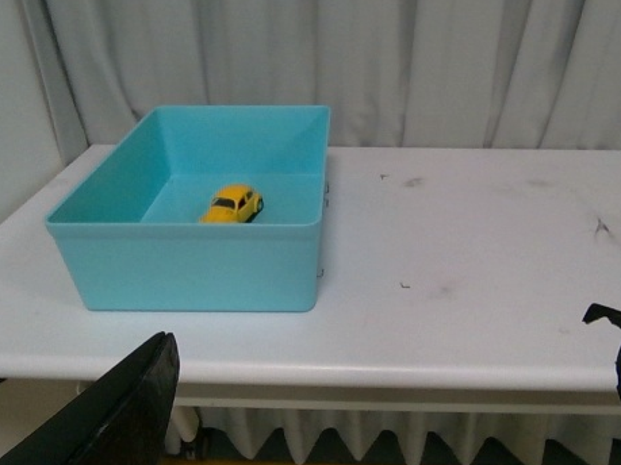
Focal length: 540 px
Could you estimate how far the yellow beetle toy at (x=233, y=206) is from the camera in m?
Around 0.597 meters.
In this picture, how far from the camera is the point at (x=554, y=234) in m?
Around 0.613 meters.
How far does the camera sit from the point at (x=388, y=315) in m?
Around 0.496 meters.
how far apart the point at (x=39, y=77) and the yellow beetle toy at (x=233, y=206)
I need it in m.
Around 0.350 meters.
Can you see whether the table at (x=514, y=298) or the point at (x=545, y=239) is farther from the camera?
The point at (x=545, y=239).
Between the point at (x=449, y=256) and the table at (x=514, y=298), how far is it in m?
Around 0.087 meters.
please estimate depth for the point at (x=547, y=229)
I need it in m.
Around 0.623 meters.
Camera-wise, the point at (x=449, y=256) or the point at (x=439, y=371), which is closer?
The point at (x=439, y=371).
